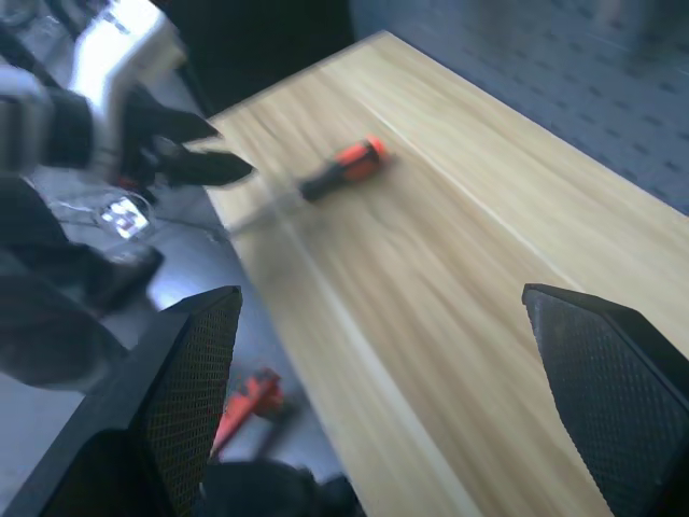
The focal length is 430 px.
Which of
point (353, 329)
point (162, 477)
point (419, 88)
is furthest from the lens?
point (419, 88)

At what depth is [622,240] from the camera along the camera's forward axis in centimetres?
30.1

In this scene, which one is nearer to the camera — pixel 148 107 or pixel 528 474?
pixel 528 474

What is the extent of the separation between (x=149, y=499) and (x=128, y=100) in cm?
30.1

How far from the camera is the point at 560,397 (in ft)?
0.287

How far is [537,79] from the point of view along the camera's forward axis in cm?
35.8

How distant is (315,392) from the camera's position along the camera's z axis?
11.41 inches

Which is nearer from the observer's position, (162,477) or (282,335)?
(162,477)

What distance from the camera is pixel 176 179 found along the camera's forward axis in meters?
0.338

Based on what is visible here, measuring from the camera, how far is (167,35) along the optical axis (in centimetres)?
28.6

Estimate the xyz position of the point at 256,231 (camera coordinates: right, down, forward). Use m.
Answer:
(-0.075, -0.024, 0.390)

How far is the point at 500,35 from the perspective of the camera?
37.2 centimetres

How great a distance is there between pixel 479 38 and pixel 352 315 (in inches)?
11.46

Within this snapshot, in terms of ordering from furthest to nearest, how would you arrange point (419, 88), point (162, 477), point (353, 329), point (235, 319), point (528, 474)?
point (419, 88) → point (353, 329) → point (528, 474) → point (235, 319) → point (162, 477)

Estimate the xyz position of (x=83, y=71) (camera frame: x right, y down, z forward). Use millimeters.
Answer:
(-175, -128, 288)

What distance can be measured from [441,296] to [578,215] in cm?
12.4

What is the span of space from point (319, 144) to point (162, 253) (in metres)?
1.062

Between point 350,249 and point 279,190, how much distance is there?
0.109 meters

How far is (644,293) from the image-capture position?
0.907 feet

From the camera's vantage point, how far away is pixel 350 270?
34.0cm

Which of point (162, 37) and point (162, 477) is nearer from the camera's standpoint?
point (162, 477)

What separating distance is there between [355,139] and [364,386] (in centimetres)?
25.3

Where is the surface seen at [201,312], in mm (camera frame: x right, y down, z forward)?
(-26, 11, 81)
